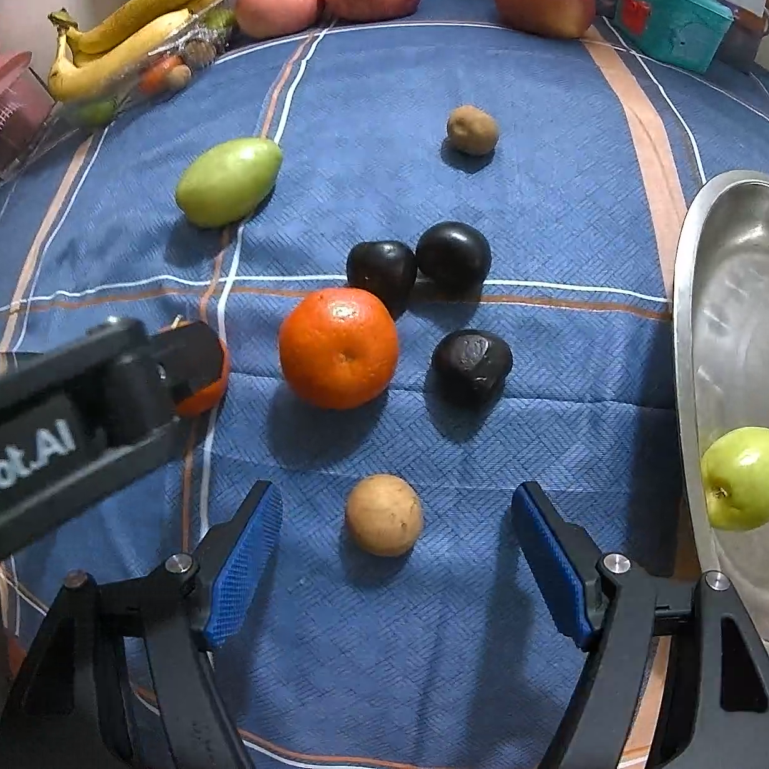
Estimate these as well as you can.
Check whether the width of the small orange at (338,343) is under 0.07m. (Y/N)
Y.

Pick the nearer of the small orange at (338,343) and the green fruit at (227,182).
Closer: the small orange

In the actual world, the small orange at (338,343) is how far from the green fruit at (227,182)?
Looks like 9.8cm.

